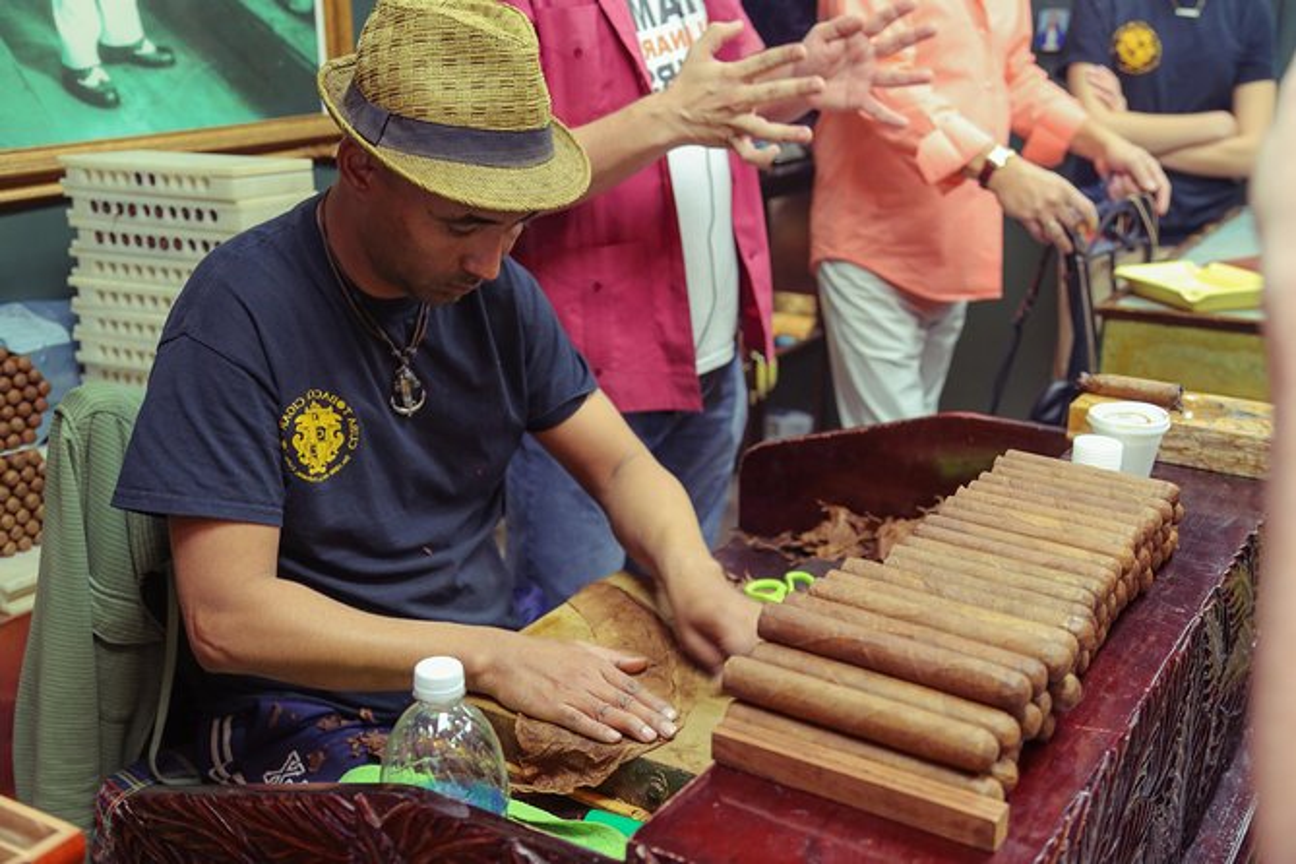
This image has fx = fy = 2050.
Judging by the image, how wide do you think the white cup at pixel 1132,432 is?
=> 8cm
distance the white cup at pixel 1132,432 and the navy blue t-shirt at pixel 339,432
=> 83cm
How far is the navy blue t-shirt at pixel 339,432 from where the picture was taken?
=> 204cm
